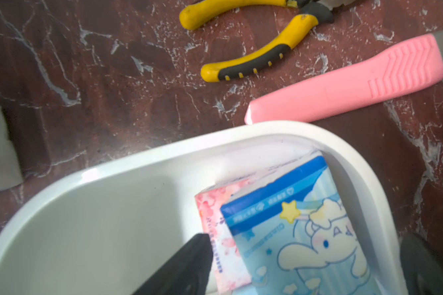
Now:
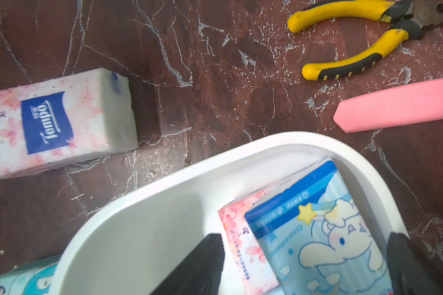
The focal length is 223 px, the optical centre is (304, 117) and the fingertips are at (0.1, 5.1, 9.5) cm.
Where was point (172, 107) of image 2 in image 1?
[60, 131]
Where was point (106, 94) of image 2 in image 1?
out of view
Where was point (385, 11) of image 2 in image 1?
out of view
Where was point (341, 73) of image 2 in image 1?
[245, 71]
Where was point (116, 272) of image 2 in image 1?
out of view
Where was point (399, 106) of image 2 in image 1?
[314, 100]
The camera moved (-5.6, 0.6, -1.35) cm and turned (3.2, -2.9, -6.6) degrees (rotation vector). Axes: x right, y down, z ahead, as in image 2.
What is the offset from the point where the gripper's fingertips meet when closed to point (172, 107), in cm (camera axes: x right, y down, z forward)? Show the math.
Match in image 1: (60, 131)
Lens distortion: small
With the camera's turn undone = (60, 131) rotated by (-3.2, 2.9, 6.6) degrees = (82, 116)
Shift in x = 82 - 172 = -90 px
Pixels from centre = 82 - 304 = -222 px
Depth = (focal length · move right - pixels from centre · move ahead) / shift = (223 · (-5.6) - (-222) · (-1.35)) / (-90) = (-1248.8 - 299.7) / (-90) = -1548.5 / (-90) = 17.2 cm
Right of the camera = (x - centre x) · depth / focal length = (172 - 304) · 17.2 / 223 = -10.2 cm
Down from the camera = (y - centre y) · depth / focal length = (107 - 117) · 17.2 / 223 = -0.8 cm
Offset = (right, down, depth) - fingertips = (-10.2, -0.8, 17.2) - (0.1, 5.1, 9.5) = (-10.3, -5.9, 7.7) cm
Between the fingers? no
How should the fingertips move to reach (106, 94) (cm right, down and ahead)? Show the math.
Match in image 1: out of view, so can't triangulate
Estimated depth ≈ 14.7 cm
Right of the camera = (x - centre x) · depth / focal length = (106 - 304) · 14.7 / 223 = -13.1 cm
Down from the camera = (y - centre y) · depth / focal length = (94 - 117) · 14.7 / 223 = -1.5 cm
Offset = (right, down, depth) - fingertips = (-13.1, -1.5, 14.7) - (0.1, 5.1, 9.5) = (-13.2, -6.6, 5.2) cm
Between the fingers? no
